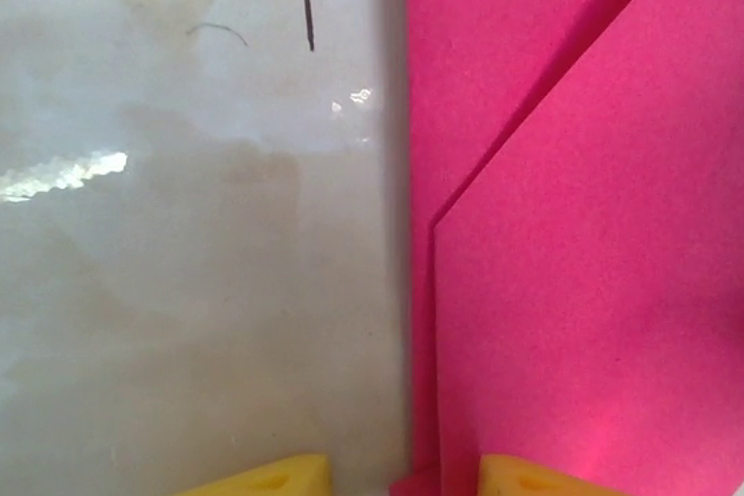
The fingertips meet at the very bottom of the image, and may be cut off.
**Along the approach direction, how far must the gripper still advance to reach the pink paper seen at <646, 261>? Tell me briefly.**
1.8 centimeters in the pointing direction.

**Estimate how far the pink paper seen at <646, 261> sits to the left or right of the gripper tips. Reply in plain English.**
4.2 centimeters to the right to line up with the pink paper seen at <646, 261>.

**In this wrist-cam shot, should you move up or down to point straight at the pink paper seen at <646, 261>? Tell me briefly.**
Up, as the camera sees it.

